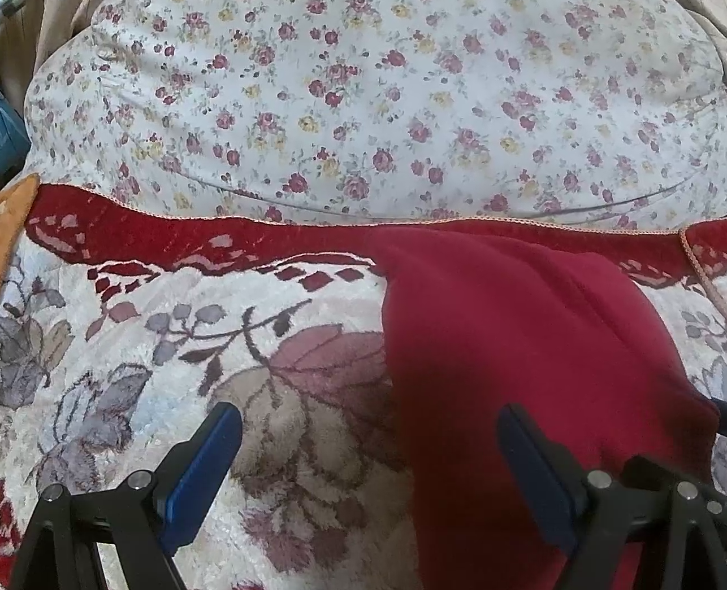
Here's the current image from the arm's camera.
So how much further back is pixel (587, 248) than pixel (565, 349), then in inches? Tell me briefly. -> The difference in camera distance, pixel (587, 248) minus pixel (565, 349), is 9.2 inches.
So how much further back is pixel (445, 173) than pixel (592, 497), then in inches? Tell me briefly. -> The difference in camera distance, pixel (445, 173) minus pixel (592, 497), is 13.7 inches.
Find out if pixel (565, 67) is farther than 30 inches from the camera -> no
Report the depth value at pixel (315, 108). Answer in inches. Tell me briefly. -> In this image, the depth of pixel (315, 108) is roughly 15.6 inches.
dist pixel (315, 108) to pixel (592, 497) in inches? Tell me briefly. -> Taking depth into account, pixel (315, 108) and pixel (592, 497) are 18.0 inches apart.
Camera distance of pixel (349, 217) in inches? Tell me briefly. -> Measured from the camera, pixel (349, 217) is 17.0 inches away.
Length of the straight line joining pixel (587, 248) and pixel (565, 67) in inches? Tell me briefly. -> Straight-line distance, pixel (587, 248) to pixel (565, 67): 11.2 inches.
